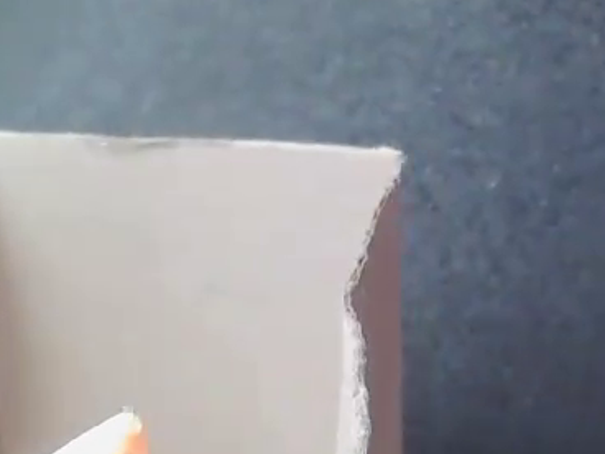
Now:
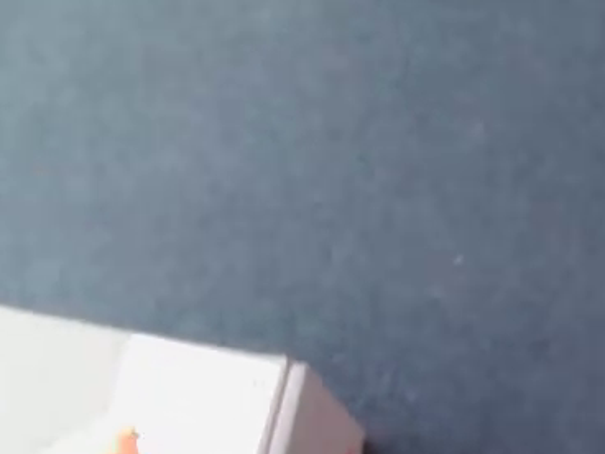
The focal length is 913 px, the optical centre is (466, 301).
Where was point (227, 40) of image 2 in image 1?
[365, 11]
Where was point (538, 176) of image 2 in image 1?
out of view
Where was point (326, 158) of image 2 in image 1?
[506, 227]
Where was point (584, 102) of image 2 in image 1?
out of view
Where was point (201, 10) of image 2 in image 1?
out of view
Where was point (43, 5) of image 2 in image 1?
out of view
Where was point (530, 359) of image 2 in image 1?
out of view
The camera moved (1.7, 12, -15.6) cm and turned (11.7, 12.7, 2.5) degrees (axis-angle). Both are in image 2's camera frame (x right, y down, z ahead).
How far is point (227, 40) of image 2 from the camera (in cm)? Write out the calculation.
In image 1: (365, 11)
Lens distortion: too large to triangulate
Depth ≈ 53.9 cm
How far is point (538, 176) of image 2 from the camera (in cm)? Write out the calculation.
In image 1: out of view, so can't triangulate
Depth ≈ 46.0 cm
